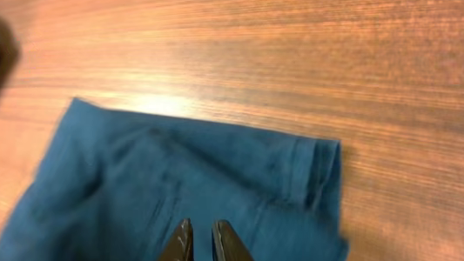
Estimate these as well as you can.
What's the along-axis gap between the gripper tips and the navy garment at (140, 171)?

10.7 centimeters

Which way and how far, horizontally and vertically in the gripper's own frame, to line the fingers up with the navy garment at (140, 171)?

Left: 5.2 centimeters, down: 4.6 centimeters

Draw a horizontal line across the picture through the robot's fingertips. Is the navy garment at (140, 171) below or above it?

Above

